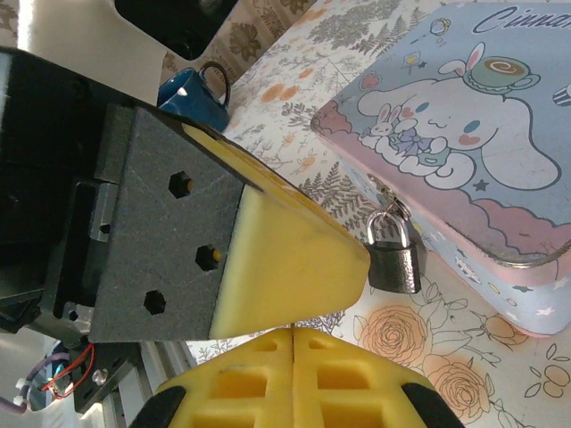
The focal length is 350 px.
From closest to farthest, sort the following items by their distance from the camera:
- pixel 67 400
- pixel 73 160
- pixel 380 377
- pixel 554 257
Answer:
1. pixel 380 377
2. pixel 73 160
3. pixel 554 257
4. pixel 67 400

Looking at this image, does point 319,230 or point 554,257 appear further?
point 554,257

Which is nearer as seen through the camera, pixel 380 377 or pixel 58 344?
pixel 380 377

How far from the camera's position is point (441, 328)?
187 mm

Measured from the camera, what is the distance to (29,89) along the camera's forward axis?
73 millimetres

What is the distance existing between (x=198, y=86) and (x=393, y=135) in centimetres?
35.7

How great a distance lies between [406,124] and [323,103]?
22.6cm

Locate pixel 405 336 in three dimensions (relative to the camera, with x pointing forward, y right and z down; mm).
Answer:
(195, 66, 69)

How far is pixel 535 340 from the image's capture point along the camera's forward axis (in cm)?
16.1

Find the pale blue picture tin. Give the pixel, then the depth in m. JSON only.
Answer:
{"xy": [464, 134], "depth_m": 0.160}

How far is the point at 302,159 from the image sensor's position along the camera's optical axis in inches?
13.96

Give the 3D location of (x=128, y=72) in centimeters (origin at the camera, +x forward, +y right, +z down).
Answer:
(11.0, -5.1, -4.5)

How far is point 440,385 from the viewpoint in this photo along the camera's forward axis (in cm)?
17.1

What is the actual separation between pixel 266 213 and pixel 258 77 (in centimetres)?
53.4

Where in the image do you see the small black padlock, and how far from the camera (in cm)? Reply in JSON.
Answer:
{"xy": [393, 257], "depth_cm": 19.8}

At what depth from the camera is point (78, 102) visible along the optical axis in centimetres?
8.4

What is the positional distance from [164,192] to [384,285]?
160 millimetres

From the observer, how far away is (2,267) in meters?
0.087

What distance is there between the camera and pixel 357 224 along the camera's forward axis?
0.863 feet
